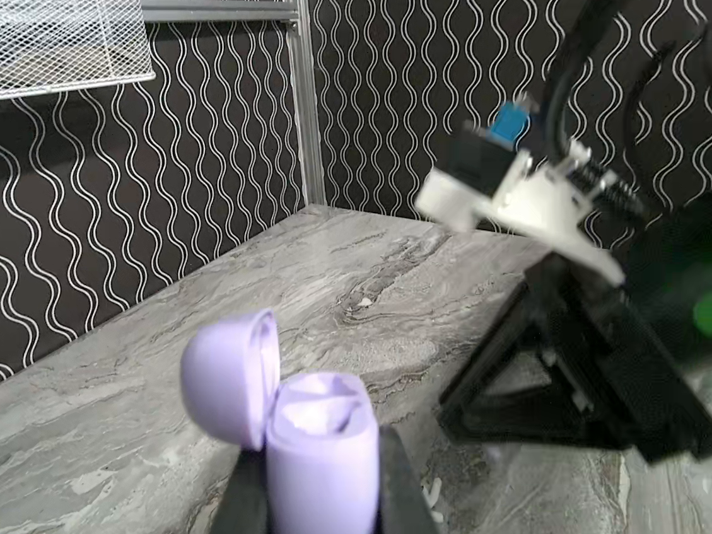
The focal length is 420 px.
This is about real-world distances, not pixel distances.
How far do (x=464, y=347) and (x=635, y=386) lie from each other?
0.346 metres

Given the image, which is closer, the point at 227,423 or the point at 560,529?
the point at 227,423

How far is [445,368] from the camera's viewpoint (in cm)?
49.0

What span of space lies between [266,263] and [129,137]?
0.288m

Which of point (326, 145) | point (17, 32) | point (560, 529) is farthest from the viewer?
point (326, 145)

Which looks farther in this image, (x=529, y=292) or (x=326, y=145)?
(x=326, y=145)

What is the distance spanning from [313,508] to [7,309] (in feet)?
2.076

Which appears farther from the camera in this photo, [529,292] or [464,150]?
[529,292]

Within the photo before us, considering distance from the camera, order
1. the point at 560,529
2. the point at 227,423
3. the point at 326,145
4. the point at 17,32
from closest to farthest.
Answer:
the point at 227,423 → the point at 560,529 → the point at 17,32 → the point at 326,145

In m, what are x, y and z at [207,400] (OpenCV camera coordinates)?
(-0.027, 0.022, 0.077)

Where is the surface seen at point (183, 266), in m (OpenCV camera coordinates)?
(-0.311, -0.005, 0.743)

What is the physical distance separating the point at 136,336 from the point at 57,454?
176 mm

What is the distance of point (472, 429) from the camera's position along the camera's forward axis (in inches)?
8.99

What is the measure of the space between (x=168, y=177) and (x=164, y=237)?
0.097 m

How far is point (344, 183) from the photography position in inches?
38.72

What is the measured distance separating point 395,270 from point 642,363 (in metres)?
0.519

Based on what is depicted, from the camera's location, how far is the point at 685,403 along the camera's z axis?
6.58 inches

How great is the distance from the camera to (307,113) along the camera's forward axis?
936mm

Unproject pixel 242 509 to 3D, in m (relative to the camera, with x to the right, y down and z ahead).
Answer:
(-0.019, 0.036, 0.073)

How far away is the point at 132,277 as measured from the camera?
66.4 cm

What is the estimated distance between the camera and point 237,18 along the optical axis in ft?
2.363

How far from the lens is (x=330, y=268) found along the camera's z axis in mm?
705

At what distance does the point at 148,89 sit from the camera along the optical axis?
0.627 meters
